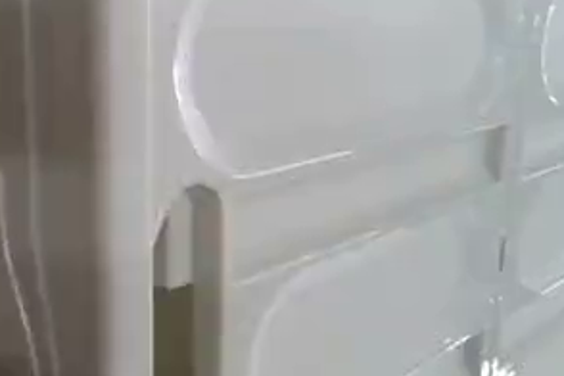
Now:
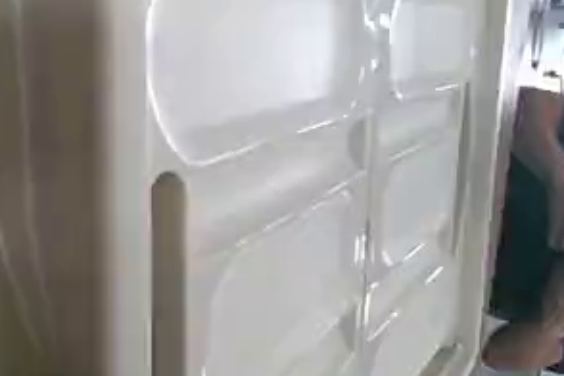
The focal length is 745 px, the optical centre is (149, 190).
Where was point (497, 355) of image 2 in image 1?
out of view
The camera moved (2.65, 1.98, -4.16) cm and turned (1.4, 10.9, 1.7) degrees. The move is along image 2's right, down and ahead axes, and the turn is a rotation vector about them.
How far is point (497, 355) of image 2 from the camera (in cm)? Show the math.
In image 1: out of view, so can't triangulate
Depth ≈ 131.7 cm
